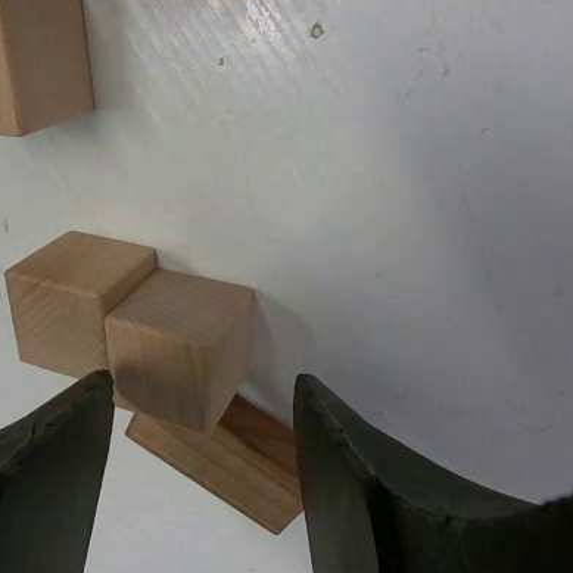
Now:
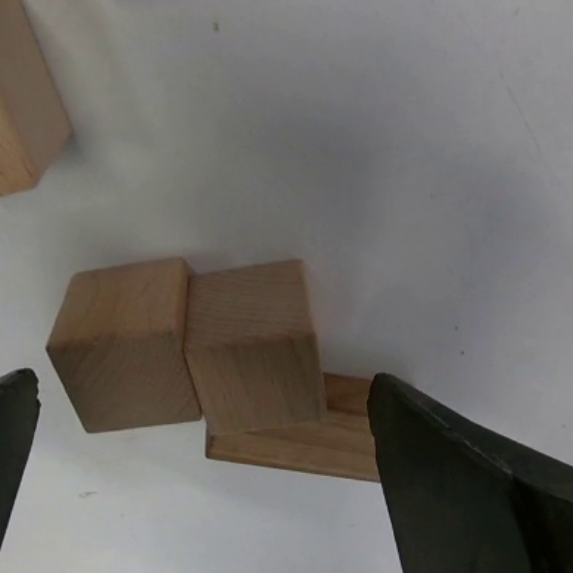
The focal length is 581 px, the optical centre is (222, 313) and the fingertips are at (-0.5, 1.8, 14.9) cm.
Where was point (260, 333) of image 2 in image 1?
[168, 330]
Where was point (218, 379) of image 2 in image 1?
[126, 356]
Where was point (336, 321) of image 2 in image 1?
[268, 358]
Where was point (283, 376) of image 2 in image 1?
[177, 375]
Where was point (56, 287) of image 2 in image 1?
[54, 236]
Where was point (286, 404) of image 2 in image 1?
[177, 404]
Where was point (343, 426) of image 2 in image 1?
[242, 456]
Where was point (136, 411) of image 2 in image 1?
[58, 357]
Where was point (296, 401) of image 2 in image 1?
[185, 405]
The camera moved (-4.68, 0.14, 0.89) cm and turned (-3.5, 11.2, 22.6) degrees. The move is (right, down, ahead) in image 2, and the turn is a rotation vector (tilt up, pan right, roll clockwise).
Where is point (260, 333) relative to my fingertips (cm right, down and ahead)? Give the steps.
Match in image 1: (168, 330)
Lens distortion: small
Corrected for the turn = (168, 330) rotated by (3.5, -11.2, -22.6) degrees = (57, 338)
Disparity in x = 57 − 260 = -203 px
Pixels from centre = 57 − 222 = -165 px
Depth = (focal length × move right − pixels from centre × move ahead) / disparity = (581 × (-4.68) − (-165) × 0.89) / (-203) = (-2719.08 − (-146.85)) / (-203) = -2572.23 / (-203) = 12.7 cm
Right of the camera = (x − centre x) × depth / focal length = (260 − 222) × 12.7 / 581 = 0.8 cm
Down from the camera = (y − centre y) × depth / focal length = (333 − 313) × 12.7 / 581 = 0.4 cm
Offset = (right, down, depth) − fingertips = (0.8, 0.4, 12.7) − (-0.5, 1.8, 14.9) = (1.3, -1.4, -2.2) cm
Is that point where the fingertips would close? no
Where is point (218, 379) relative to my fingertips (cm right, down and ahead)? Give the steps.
Match in image 1: (126, 356)
Lens distortion: small
Corrected for the turn = (126, 356) rotated by (3.5, -11.2, -22.6) degrees = (26, 380)
Disparity in x = 26 − 218 = -192 px
Pixels from centre = 26 − 222 = -196 px
Depth = (focal length × move right − pixels from centre × move ahead) / disparity = (581 × (-4.68) − (-196) × 0.89) / (-192) = (-2719.08 − (-174.44)) / (-192) = -2544.64 / (-192) = 13.3 cm
Right of the camera = (x − centre x) × depth / focal length = (218 − 222) × 13.3 / 581 = -0.1 cm
Down from the camera = (y − centre y) × depth / focal length = (379 − 313) × 13.3 / 581 = 1.5 cm
Offset = (right, down, depth) − fingertips = (-0.1, 1.5, 13.3) − (-0.5, 1.8, 14.9) = (0.4, -0.3, -1.6) cm
Is that point where the fingertips would close? maybe
